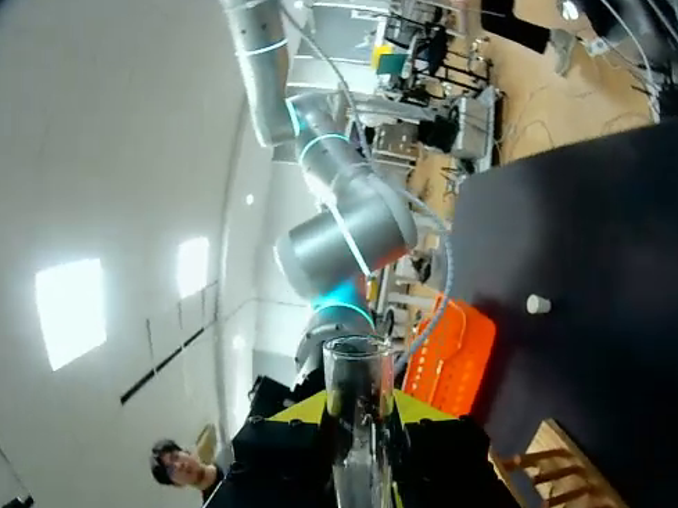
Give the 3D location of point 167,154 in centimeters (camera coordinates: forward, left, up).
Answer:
(220.4, 153.5, 92.2)

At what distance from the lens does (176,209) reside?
2556mm

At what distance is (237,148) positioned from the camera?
3.677 m

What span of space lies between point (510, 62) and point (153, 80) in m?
2.712

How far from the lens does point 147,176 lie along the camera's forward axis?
6.513 ft

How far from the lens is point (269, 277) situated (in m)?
5.330

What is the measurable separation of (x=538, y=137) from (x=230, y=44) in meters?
3.314

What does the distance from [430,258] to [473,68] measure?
1965 millimetres

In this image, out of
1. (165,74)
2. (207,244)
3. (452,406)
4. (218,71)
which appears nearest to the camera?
(452,406)

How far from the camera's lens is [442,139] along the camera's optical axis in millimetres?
2024

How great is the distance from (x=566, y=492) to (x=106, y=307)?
242.2 centimetres

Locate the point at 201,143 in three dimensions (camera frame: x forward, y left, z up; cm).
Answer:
(278.4, 148.4, 122.3)

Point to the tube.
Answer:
(357, 385)

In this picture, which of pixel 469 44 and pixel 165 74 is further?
pixel 469 44

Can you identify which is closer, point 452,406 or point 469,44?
point 452,406

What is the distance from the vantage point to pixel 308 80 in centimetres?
511.1

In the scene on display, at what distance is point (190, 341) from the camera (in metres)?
3.068

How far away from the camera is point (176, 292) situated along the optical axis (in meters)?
2.723

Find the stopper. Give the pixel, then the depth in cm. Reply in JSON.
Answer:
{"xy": [537, 305], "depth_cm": 28.6}
